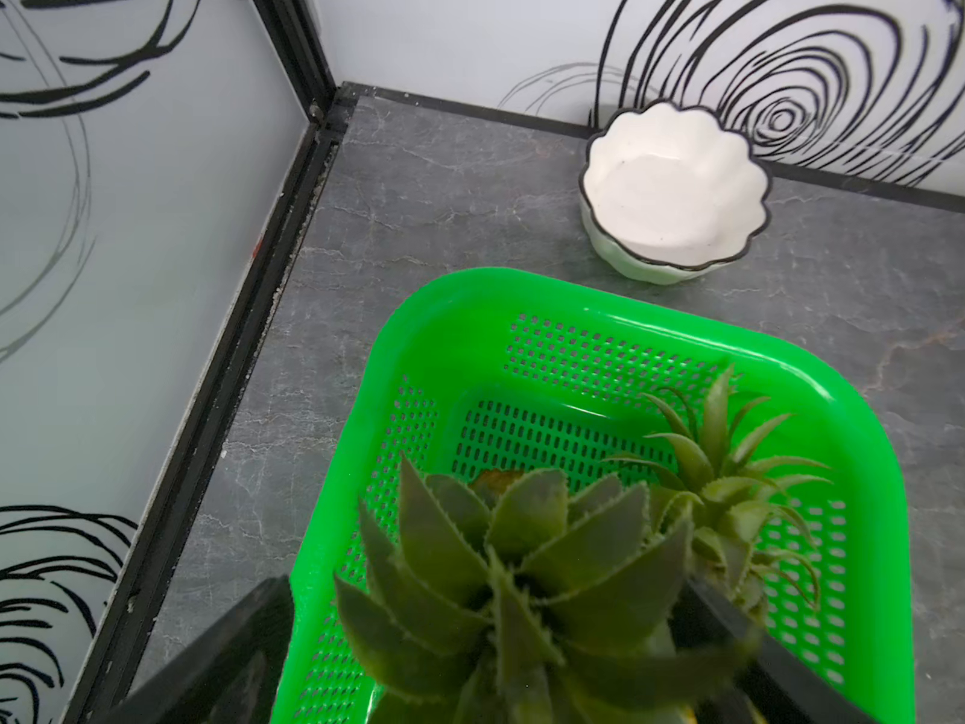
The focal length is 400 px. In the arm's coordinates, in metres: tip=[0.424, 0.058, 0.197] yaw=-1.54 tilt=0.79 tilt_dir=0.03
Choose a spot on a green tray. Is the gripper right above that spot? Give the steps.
Green tray: pixel (511, 365)
Where the gripper would land: (477, 540)
Offset right in the image ≈ 0.023 m
Offset up in the image ≈ 0.104 m
Image right, in the arm's axes = (cos(yaw), sin(yaw)) = (cos(-1.54), sin(-1.54)) = (0.031, -1.000)
Image up, in the arm's axes = (-sin(yaw), cos(yaw)) = (1.000, 0.031)
Move = offset right × image right + offset up × image up = 0.023 × (0.031, -1.000) + 0.104 × (1.000, 0.031) = (0.105, -0.020) m
New position = tip + move = (0.424, 0.058) + (0.105, -0.020) = (0.529, 0.038) m
Distance to move = √(0.105² + (-0.020)²) = 0.107 m
Lined up (within 0.02 m)? 0.107 ≥ 0.02, so no
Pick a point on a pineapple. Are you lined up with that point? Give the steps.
Pineapple: pixel (721, 484)
Where the gripper would land: (477, 540)
Offset right in the image ≈ 0.116 m
Offset up in the image ≈ 0.029 m
Image right, in the arm's axes = (cos(yaw), sin(yaw)) = (cos(-1.54), sin(-1.54)) = (0.031, -1.000)
Image up, in the arm's axes = (-sin(yaw), cos(yaw)) = (1.000, 0.031)
Move = offset right × image right + offset up × image up = 0.116 × (0.031, -1.000) + 0.029 × (1.000, 0.031) = (0.033, -0.115) m
New position = tip + move = (0.424, 0.058) + (0.033, -0.115) = (0.457, -0.057) m
Distance to move = √(0.033² + (-0.115)²) = 0.120 m
Lined up (within 0.02 m)? 0.120 ≥ 0.02, so no
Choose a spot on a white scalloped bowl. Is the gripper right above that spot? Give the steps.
White scalloped bowl: pixel (672, 184)
Where the gripper would land: (477, 540)
Offset right in the image ≈ 0.165 m
Offset up in the image ≈ 0.261 m
Image right, in the arm's axes = (cos(yaw), sin(yaw)) = (cos(-1.54), sin(-1.54)) = (0.031, -1.000)
Image up, in the arm's axes = (-sin(yaw), cos(yaw)) = (1.000, 0.031)
Move = offset right × image right + offset up × image up = 0.165 × (0.031, -1.000) + 0.261 × (1.000, 0.031) = (0.266, -0.157) m
New position = tip + move = (0.424, 0.058) + (0.266, -0.157) = (0.690, -0.099) m
Distance to move = √(0.266² + (-0.157)²) = 0.309 m
Lined up (within 0.02 m)? 0.309 ≥ 0.02, so no
